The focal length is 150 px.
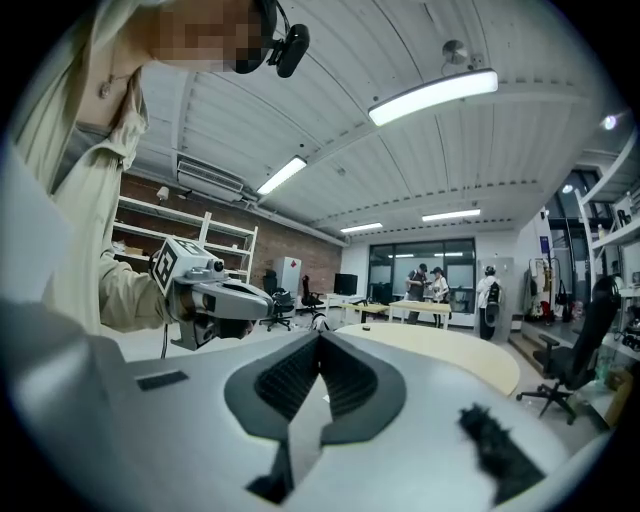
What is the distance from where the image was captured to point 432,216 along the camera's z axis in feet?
8.831

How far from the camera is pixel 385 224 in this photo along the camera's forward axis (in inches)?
173.74

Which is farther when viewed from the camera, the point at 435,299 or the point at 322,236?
the point at 322,236

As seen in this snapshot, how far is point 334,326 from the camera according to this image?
11.123 feet

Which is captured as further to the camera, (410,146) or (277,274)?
(277,274)

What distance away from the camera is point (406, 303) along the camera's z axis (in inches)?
106.43

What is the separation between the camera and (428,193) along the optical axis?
2564 millimetres

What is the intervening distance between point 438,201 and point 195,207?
16.551 ft

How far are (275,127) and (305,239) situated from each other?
133.54 inches

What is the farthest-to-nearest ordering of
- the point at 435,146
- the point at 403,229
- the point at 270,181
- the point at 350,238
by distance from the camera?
1. the point at 350,238
2. the point at 403,229
3. the point at 270,181
4. the point at 435,146

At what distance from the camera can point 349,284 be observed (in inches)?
135.97

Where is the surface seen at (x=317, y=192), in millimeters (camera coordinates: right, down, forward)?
(-83, -1378, 3171)

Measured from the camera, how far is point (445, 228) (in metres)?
3.735

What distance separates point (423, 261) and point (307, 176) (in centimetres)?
414.9

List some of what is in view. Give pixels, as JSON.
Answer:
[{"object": "table", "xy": [450, 353]}]

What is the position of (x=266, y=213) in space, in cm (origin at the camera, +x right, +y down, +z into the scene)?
(-136.9, -104.5, 358.5)

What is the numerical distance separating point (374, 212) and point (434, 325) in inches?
133.88

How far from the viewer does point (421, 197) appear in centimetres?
266.2
